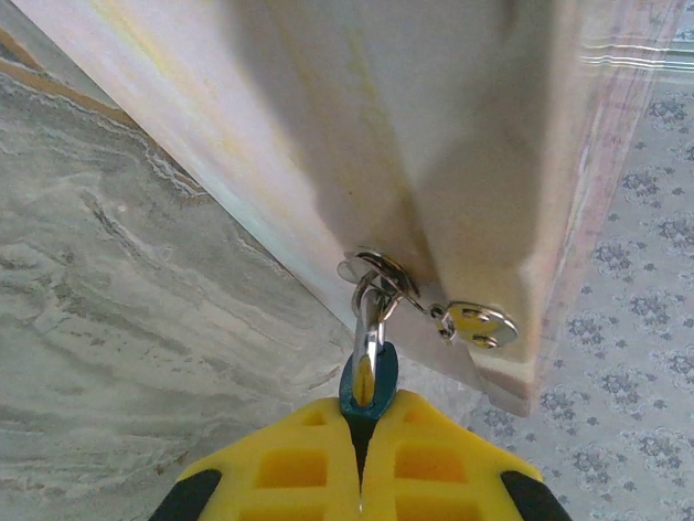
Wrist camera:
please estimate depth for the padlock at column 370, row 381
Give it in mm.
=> Looks like 84 millimeters.
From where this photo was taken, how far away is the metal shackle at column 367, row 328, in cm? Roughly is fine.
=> Approximately 9 centimeters.
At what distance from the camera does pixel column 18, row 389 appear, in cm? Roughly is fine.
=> The depth is 9 centimeters.
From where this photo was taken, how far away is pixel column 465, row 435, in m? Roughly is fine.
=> 0.07 meters from the camera.
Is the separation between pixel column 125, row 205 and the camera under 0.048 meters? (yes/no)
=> no
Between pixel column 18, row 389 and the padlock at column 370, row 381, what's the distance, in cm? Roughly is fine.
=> I'd say 7 centimeters.
